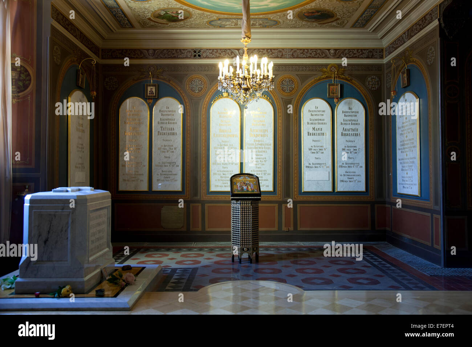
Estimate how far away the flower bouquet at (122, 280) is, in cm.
392.2
